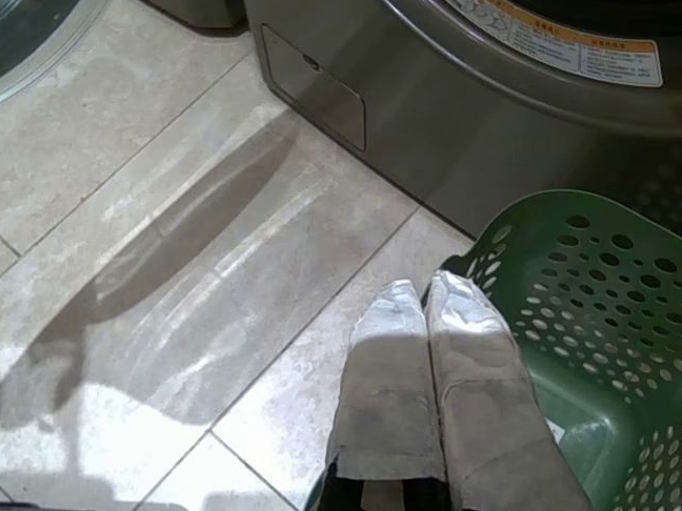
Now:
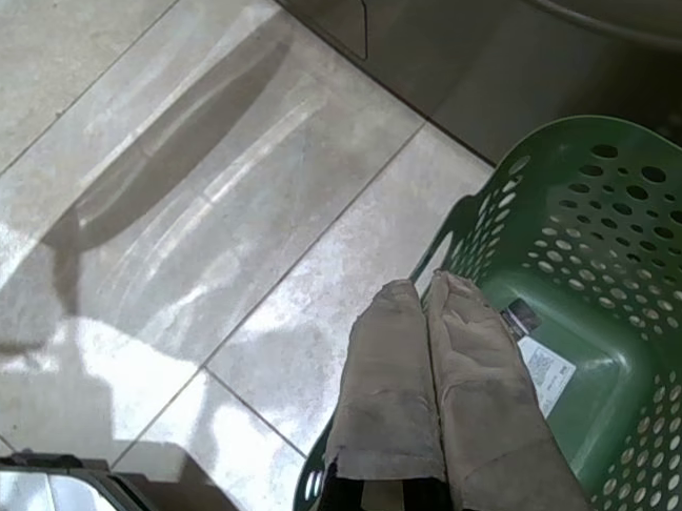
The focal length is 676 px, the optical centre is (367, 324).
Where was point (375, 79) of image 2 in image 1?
[373, 168]
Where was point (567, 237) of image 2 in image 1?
[550, 305]
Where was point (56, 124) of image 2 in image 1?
[80, 207]
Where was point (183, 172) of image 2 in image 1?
[196, 251]
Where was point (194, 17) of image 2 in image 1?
[209, 114]
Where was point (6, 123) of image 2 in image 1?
[34, 206]
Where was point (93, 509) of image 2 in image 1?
out of view
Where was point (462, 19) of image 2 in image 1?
[450, 113]
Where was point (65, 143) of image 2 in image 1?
[88, 224]
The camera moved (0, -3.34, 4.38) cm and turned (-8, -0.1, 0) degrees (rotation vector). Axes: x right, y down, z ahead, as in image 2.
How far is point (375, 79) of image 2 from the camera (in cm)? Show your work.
Same point in image 1: (373, 168)
Lens distortion: small
Without the rotation = (373, 168) rotated by (8, 0.1, 0) degrees = (374, 65)
Shift in y = 65 − 79 = -14 px
Pixels from centre = 65 − 324 = -259 px
Depth = (focal length × move down − pixels from centre × move ahead) / shift = (676 × (-3.34) − (-259) × 4.38) / (-14) = (-2257.84 − (-1134.42)) / (-14) = -1123.42 / (-14) = 80.2 cm
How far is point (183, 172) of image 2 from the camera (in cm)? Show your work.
Same point in image 1: (196, 251)
Lens distortion: small
Without the rotation = (196, 251) rotated by (8, 0.1, 0) degrees = (193, 153)
Shift in y = 153 − 172 = -19 px
Pixels from centre = 153 − 324 = -171 px
Depth = (focal length × move down − pixels from centre × move ahead) / shift = (676 × (-3.34) − (-171) × 4.38) / (-19) = (-2257.84 − (-748.98)) / (-19) = -1508.86 / (-19) = 79.4 cm
